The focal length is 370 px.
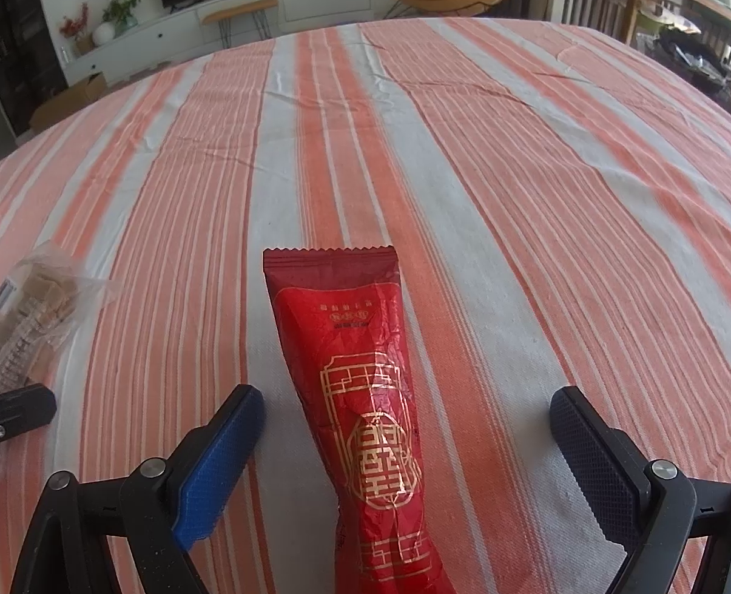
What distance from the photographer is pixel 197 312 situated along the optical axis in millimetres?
147

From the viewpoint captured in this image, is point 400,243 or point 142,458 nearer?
point 142,458

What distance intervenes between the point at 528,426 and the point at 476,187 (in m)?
0.118

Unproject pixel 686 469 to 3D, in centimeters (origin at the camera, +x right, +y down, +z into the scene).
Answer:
(11.0, 6.3, 8.4)

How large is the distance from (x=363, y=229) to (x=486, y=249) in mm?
54

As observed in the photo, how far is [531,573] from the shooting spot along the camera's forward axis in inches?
3.12

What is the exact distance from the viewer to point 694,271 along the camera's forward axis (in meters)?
0.130

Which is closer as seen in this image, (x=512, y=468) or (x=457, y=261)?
(x=512, y=468)

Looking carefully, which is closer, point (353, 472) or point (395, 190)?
point (353, 472)

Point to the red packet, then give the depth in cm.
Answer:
(372, 413), 7.6 cm

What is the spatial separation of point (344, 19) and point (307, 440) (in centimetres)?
274.6

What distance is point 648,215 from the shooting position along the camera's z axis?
6.09 inches

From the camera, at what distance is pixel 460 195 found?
6.78 inches

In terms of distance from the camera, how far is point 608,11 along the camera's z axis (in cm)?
110.7

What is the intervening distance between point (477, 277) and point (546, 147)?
11.5cm

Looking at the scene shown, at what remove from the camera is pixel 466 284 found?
0.464 feet

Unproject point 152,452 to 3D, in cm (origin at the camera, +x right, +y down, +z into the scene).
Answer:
(-7.9, 5.7, 11.3)

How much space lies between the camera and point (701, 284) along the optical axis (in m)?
0.126
